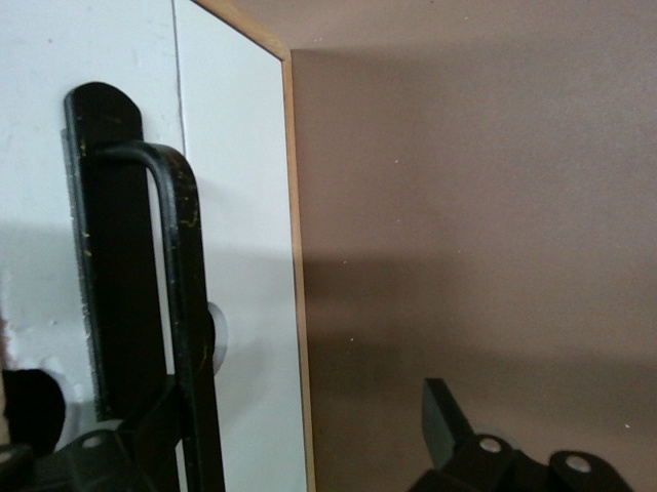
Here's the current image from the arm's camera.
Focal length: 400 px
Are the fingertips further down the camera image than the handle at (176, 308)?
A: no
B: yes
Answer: B: yes
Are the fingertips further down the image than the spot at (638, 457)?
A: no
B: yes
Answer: A: no
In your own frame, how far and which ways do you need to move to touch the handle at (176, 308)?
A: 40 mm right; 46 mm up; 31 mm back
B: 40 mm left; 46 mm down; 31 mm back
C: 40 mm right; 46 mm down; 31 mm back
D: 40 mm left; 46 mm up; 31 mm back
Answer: D: 40 mm left; 46 mm up; 31 mm back
